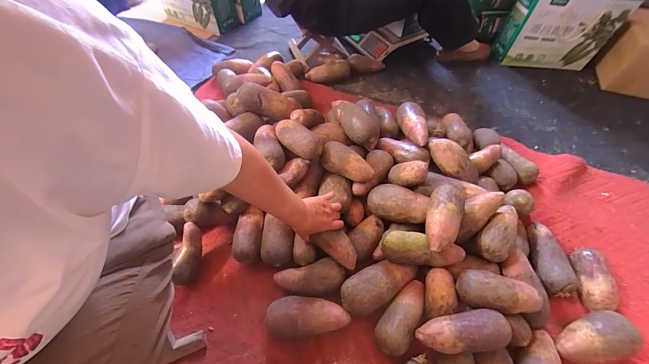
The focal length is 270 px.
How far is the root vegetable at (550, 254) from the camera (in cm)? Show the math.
Endpoints: (529, 224), (569, 295)
True size ≈ 20.0 cm
Size in pixels = sqrt((569 - 529)^2 + (295 - 224)^2) = 81 px
Distance from the camera = focal length * true size / size in pixels = 270 * 20.0 / 81 = 66.7 cm
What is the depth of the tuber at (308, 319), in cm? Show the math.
Endpoints: (265, 317), (351, 317)
True size ≈ 18.7 cm
Size in pixels = 351 - 265 = 86 px
Distance from the camera = focal length * true size / size in pixels = 270 * 18.7 / 86 = 58.7 cm
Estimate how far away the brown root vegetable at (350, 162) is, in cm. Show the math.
Endpoints: (322, 152), (374, 173)
True size ≈ 14.2 cm
Size in pixels = sqrt((374 - 322)^2 + (173 - 152)^2) = 56 px
Distance from the camera = focal length * true size / size in pixels = 270 * 14.2 / 56 = 68.5 cm
